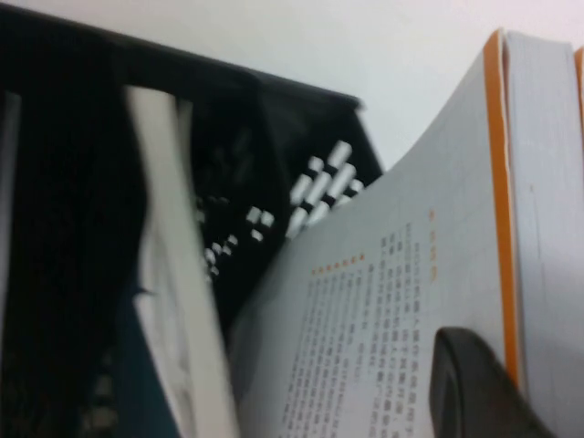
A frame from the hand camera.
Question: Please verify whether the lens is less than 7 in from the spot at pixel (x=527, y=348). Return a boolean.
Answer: true

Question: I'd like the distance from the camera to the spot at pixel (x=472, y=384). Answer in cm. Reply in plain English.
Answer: The camera is separated from the spot at pixel (x=472, y=384) by 8.6 cm.

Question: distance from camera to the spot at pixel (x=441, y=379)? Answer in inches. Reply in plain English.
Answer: The camera is separated from the spot at pixel (x=441, y=379) by 4.2 in.

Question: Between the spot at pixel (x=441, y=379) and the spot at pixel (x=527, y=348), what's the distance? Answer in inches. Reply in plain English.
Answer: The real-world distance between the spot at pixel (x=441, y=379) and the spot at pixel (x=527, y=348) is approximately 0.7 in.

